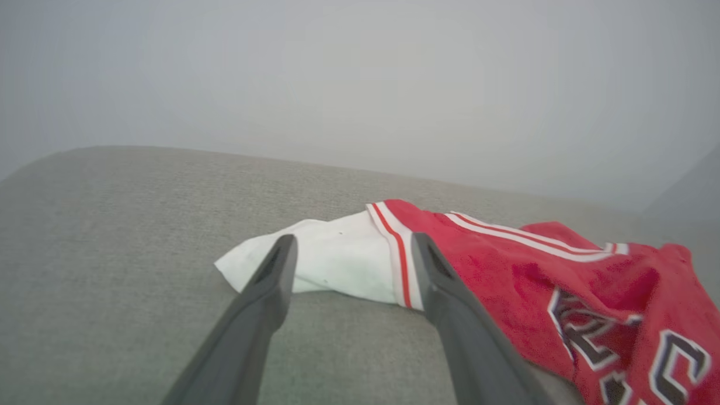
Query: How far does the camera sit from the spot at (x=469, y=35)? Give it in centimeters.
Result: approx. 37.9 cm
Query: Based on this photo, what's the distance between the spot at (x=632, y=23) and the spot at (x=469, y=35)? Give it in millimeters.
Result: approx. 217 mm
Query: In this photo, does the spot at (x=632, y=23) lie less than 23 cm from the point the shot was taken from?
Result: nope
